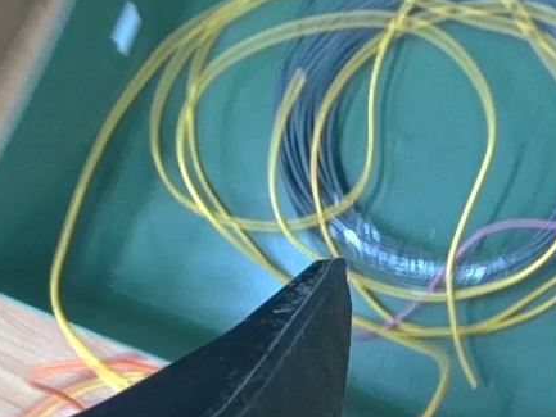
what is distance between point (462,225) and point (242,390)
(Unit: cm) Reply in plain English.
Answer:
That's roughly 19.5 cm.
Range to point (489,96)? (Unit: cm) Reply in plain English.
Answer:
I'd say 28.4 cm.
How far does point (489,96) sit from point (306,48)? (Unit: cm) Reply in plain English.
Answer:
The distance is about 6.8 cm.
